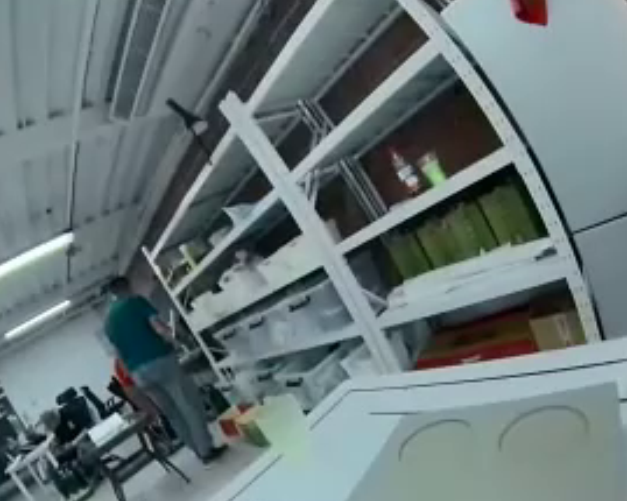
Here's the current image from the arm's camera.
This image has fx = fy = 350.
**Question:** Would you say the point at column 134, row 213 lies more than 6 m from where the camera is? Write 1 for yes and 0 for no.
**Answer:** 0

